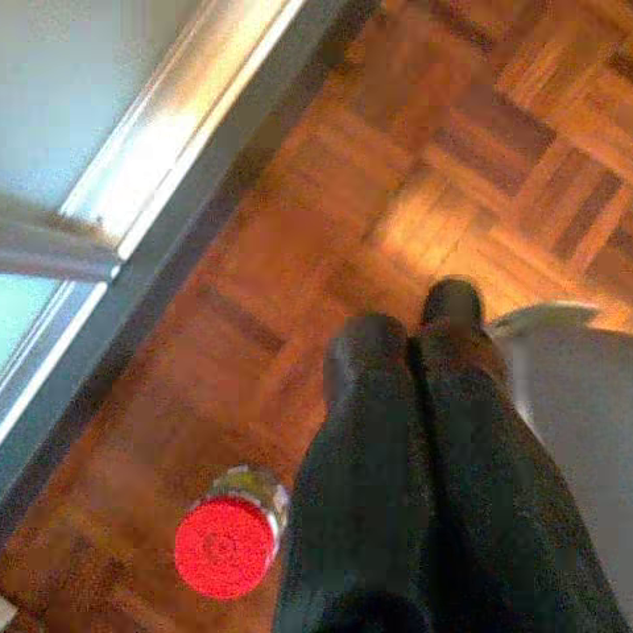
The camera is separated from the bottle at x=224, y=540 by 48.8 cm.
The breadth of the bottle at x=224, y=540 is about 9.0 cm.
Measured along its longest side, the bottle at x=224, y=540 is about 14.5 cm.
